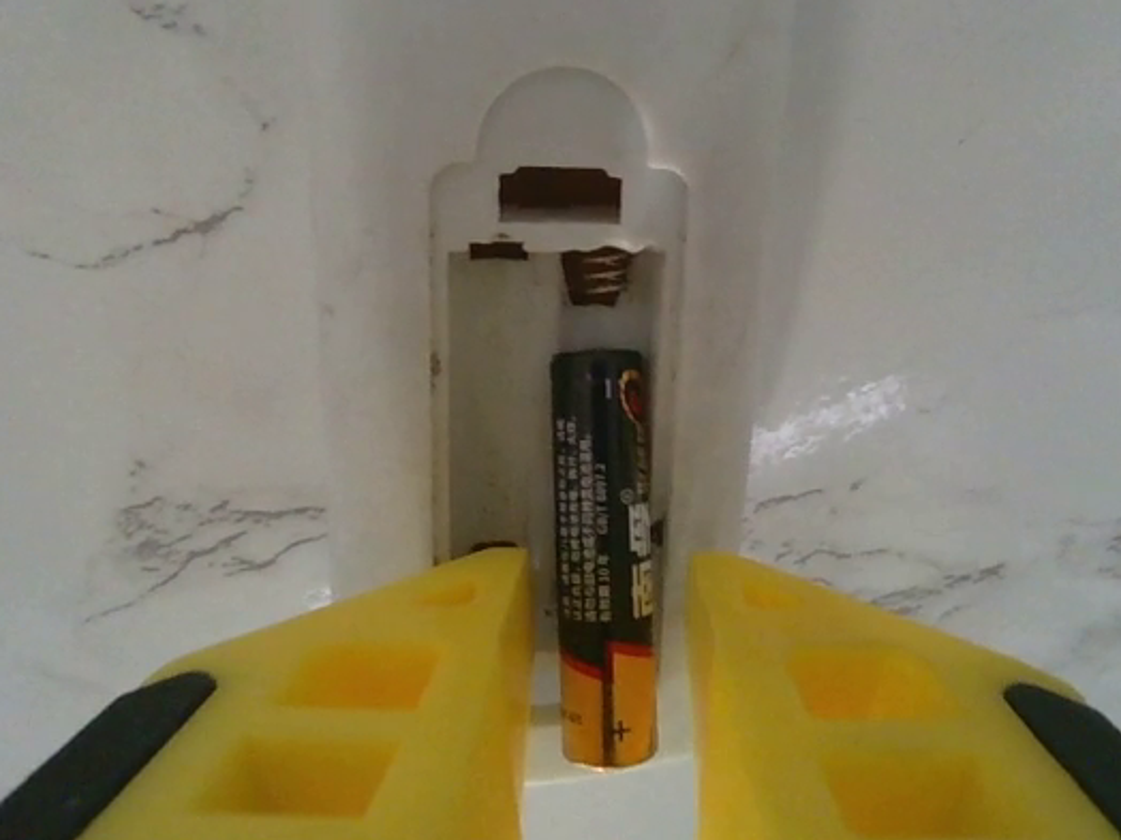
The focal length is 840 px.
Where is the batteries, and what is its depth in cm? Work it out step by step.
Pixel: (604, 509)
Edges: (600, 348), (613, 767)
Span in the image = sqrt((613 - 600)^2 + (767 - 348)^2) = 419 px
Physical span ≈ 4.6 cm
Depth = focal length * physical span / span in the image = 840 * 4.6 / 419 = 9.2 cm
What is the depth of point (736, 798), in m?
0.067
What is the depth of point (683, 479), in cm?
9.2
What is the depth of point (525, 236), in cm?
8.2
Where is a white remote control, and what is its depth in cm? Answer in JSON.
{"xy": [567, 63], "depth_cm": 7.7}
